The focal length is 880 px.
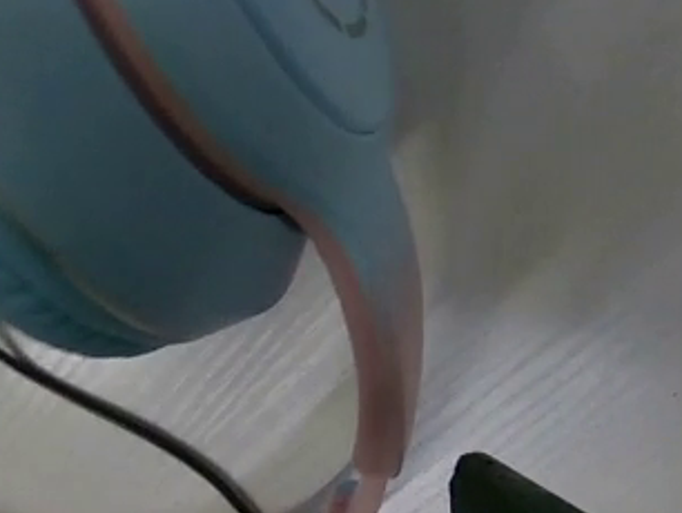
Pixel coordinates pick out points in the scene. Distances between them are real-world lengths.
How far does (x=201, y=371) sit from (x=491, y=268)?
6.4 cm

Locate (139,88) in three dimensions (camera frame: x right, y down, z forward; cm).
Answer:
(-2.2, -1.8, 9.7)

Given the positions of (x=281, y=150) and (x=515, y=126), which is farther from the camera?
(x=515, y=126)

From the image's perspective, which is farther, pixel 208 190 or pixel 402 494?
pixel 402 494

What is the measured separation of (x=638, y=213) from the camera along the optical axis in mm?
163

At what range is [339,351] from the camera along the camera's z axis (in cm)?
18.0

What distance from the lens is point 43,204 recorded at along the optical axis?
0.098m

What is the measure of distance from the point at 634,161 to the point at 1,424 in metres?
0.148

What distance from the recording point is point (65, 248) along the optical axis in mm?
101

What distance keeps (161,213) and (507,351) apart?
0.093 metres

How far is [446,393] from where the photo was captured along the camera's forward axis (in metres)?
0.180

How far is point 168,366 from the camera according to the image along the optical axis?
187 millimetres

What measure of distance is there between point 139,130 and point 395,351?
0.055m

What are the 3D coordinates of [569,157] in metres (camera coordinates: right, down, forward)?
(0.039, -0.017, 0.161)

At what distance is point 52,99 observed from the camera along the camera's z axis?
95mm

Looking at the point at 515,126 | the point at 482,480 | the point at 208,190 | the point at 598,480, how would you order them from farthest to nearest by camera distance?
the point at 598,480, the point at 515,126, the point at 482,480, the point at 208,190

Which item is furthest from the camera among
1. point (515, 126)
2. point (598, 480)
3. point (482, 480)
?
point (598, 480)

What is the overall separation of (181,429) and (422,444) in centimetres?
5.4

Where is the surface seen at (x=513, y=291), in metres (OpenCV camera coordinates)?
(0.032, 0.007, 0.171)

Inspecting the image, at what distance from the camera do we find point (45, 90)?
95mm

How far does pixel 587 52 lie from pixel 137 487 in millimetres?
133

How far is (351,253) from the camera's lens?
12.0 cm

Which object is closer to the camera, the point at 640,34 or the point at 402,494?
the point at 640,34
